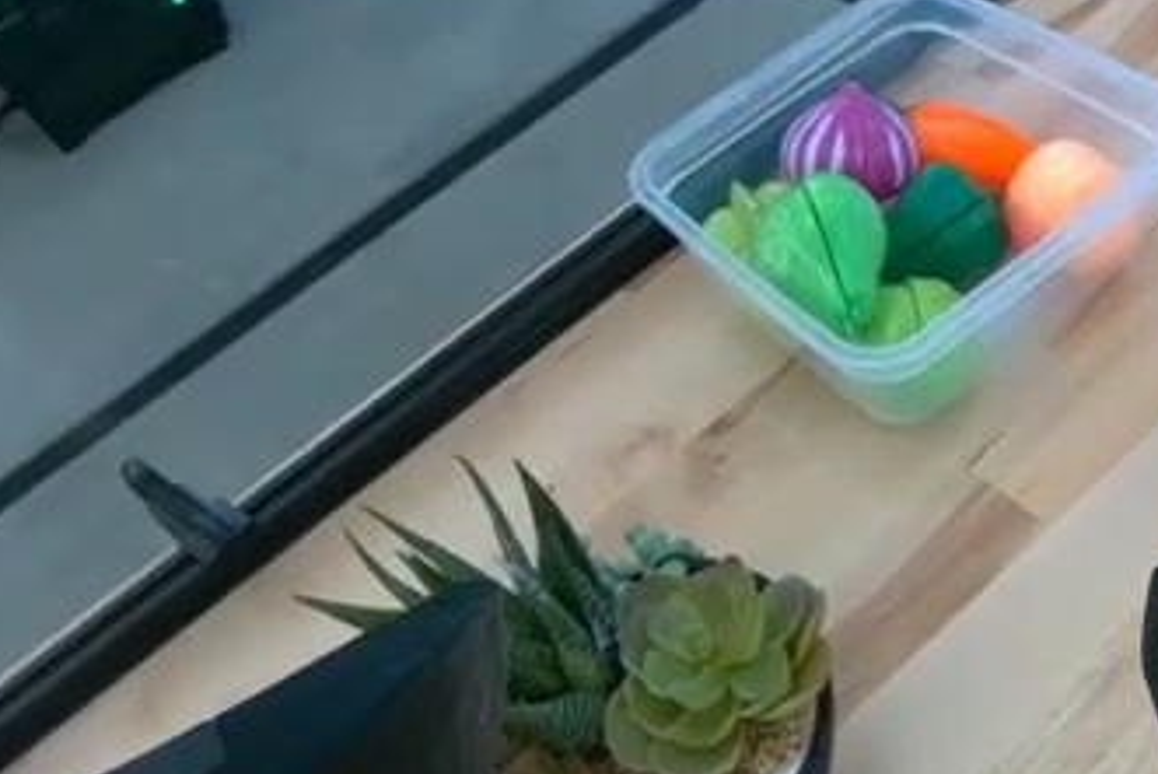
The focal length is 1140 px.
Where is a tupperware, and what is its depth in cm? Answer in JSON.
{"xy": [914, 183], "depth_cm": 45.2}
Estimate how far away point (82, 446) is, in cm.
190.4
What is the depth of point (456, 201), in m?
2.046
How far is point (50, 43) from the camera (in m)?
2.394
